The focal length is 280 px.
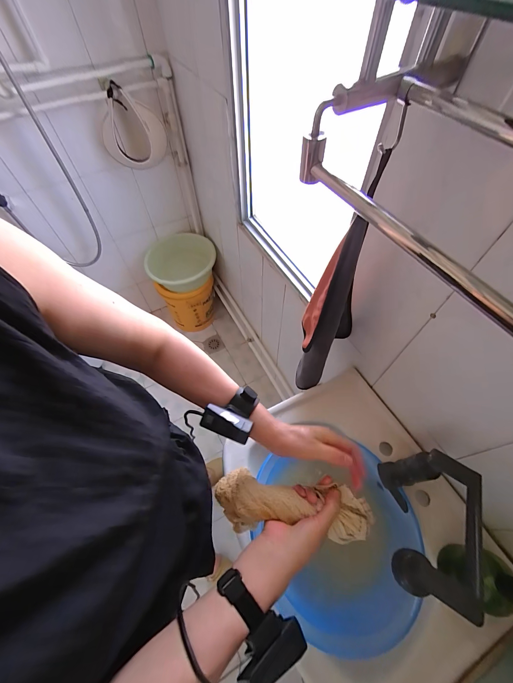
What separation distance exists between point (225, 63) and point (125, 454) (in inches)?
34.47

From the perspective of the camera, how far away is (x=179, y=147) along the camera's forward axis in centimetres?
110.5

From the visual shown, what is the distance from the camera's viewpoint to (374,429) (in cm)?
63.8

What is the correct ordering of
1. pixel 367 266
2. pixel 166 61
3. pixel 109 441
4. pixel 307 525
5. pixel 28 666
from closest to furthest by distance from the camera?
1. pixel 28 666
2. pixel 109 441
3. pixel 307 525
4. pixel 367 266
5. pixel 166 61

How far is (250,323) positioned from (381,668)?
127.9 cm

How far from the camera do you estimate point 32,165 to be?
0.952 metres

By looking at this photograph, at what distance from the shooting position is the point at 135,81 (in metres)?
0.849

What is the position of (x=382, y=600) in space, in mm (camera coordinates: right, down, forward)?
(203, 416, 448)

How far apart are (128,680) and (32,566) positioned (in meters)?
0.199

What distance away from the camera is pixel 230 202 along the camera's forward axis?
119.0cm

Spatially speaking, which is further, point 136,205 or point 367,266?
point 136,205

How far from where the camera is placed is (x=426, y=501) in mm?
564

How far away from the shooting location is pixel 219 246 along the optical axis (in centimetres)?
142.7

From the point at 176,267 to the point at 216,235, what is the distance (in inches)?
10.18

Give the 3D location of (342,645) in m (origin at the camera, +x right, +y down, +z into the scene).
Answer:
(0.125, 0.441, 0.405)

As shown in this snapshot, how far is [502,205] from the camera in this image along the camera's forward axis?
1.246 ft

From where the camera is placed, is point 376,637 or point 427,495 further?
point 427,495

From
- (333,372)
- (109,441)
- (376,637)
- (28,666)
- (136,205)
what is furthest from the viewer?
(136,205)

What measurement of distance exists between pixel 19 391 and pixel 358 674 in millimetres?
652

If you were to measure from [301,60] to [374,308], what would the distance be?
0.531 meters

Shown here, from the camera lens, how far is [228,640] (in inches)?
10.89

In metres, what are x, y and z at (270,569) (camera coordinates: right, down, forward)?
(0.016, 0.267, 0.326)

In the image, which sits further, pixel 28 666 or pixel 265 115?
pixel 265 115
